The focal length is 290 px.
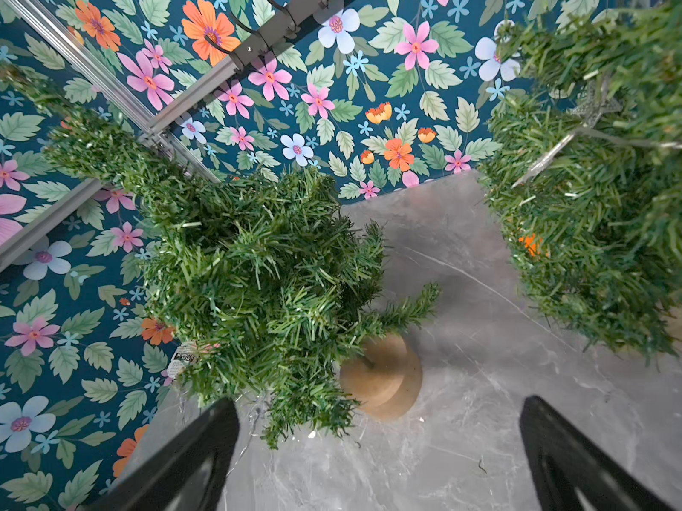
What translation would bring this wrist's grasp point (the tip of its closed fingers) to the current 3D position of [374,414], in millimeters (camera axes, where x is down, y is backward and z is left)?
(147, -284, -35)

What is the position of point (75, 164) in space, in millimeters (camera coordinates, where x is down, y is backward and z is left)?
(-58, -215, 178)

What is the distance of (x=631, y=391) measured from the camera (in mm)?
257

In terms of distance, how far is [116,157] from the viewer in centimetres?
21.4

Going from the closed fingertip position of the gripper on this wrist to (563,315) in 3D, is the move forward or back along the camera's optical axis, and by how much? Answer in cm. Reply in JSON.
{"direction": "forward", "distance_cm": 8.9}

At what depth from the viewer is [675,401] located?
0.772ft

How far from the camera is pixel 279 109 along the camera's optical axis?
2.247ft

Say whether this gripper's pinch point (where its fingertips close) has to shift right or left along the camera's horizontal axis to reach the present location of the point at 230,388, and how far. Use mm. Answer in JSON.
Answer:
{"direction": "left", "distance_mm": 94}

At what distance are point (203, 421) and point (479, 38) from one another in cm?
58.9

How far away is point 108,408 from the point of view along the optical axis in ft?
2.393

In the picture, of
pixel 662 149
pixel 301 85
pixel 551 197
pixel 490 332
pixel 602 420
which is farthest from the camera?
pixel 301 85

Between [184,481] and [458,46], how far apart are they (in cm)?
60.0

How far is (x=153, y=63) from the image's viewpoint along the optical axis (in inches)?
27.91

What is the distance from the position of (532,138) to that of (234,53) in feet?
2.034

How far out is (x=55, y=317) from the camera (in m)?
0.682

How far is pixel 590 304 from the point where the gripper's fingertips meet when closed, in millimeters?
163

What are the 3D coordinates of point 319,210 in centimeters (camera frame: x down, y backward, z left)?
(-3.7, -25.4, 1.7)

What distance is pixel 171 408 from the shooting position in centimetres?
70.7

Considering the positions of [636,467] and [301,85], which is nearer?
[636,467]

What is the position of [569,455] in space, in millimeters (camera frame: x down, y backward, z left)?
(45, -64, -55)

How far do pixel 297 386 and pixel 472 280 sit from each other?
12.46 inches

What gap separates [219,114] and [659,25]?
2.707 feet

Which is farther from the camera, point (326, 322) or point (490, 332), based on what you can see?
point (490, 332)

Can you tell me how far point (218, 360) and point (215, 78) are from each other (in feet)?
2.127

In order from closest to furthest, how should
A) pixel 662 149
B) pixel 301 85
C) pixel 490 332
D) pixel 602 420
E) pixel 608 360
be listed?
pixel 662 149 < pixel 602 420 < pixel 608 360 < pixel 490 332 < pixel 301 85

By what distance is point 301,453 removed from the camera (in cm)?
44.4

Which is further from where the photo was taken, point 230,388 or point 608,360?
point 608,360
